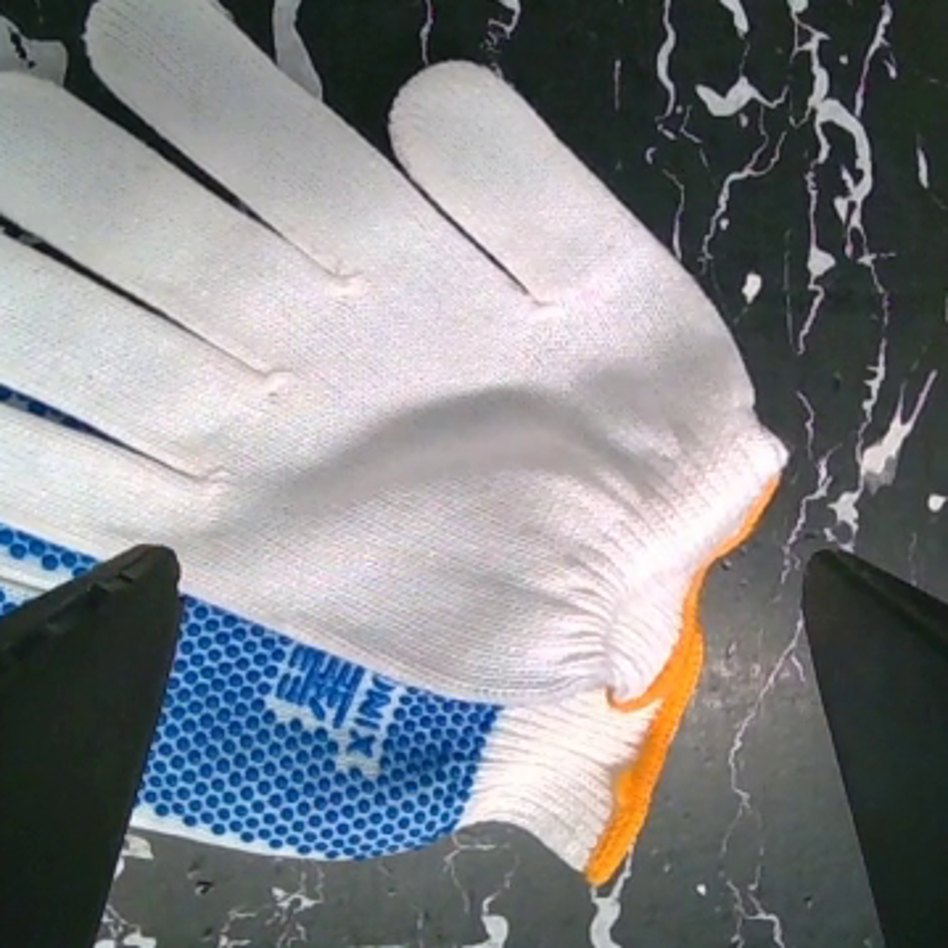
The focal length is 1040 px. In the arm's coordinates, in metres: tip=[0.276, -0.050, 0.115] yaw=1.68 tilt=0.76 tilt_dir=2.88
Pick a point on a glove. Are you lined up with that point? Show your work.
Glove: at (429, 418)
Spot straight below the gripper: (369, 466)
Offset right in the picture ≈ 0.016 m
Offset up in the picture ≈ 0.008 m
Picture right, in the arm's axes = (cos(yaw), sin(yaw)) = (cos(1.68), sin(1.68)) = (-0.109, 0.994)
Picture up, in the arm's axes = (-sin(yaw), cos(yaw)) = (-0.994, -0.109)
Move = offset right × picture right + offset up × picture up = 0.016 × (-0.109, 0.994) + 0.008 × (-0.994, -0.109) = (-0.010, 0.015) m
Target = tip + move = (0.276, -0.050) + (-0.010, 0.015) = (0.266, -0.035) m
Distance to move = √((-0.010)² + 0.015²) = 0.018 m
Lined up (within 0.02 m)? 0.018 < 0.02, so yes
